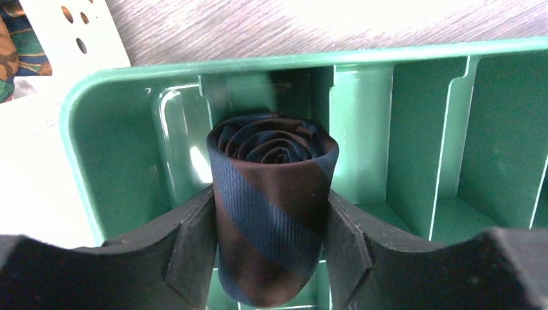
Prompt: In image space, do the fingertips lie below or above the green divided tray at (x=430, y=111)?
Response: below

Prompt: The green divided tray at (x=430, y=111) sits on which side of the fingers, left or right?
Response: right

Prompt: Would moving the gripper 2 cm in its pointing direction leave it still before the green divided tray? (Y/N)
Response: Y

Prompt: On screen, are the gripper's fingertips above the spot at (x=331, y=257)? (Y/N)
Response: Y

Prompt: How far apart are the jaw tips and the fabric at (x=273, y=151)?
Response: 3 cm

